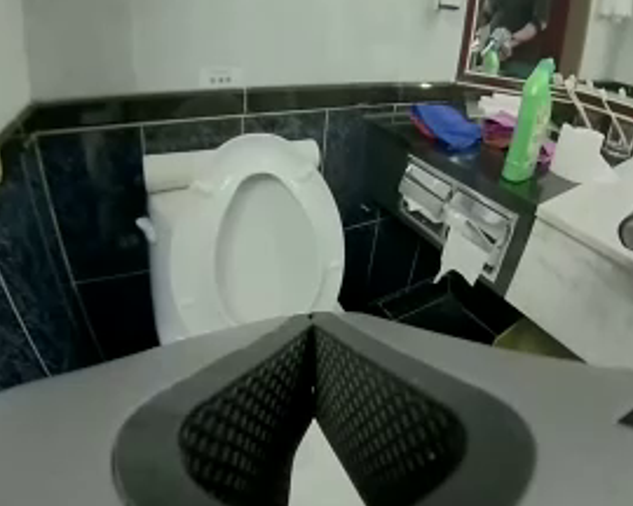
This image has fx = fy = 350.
camera to the spot at pixel 284,26 distance pls
A rough figure will do.
0.68m
Verify: the spot at pixel 521,148 has smaller depth from the camera than the spot at pixel 106,226.
Yes
Quick one: depth of the spot at pixel 446,137? A rough figure will do.
0.76m
